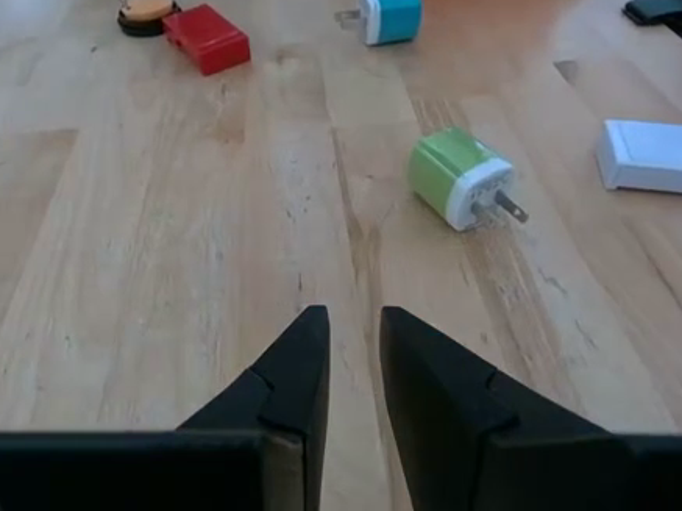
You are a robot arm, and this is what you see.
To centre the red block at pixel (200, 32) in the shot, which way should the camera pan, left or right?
left
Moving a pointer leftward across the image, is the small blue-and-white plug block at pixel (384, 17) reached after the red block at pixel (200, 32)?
no
